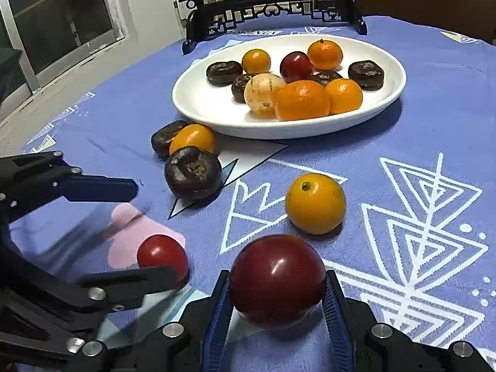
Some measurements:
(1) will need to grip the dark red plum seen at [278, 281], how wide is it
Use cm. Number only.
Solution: 3.7
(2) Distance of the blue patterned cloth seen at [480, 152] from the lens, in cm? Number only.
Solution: 19.9
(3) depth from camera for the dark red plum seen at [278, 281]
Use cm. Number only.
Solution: 9.7
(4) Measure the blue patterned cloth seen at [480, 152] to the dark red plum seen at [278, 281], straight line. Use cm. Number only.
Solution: 22.2
